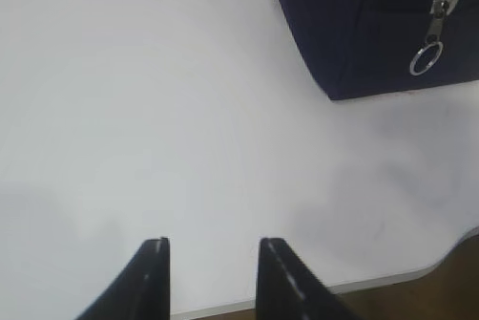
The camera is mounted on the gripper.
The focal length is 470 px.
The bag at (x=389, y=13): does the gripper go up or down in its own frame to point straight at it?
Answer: Up.
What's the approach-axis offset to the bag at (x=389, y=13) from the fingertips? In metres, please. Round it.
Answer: 0.25 m.
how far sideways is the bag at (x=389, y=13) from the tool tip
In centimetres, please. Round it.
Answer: 13 cm to the right.
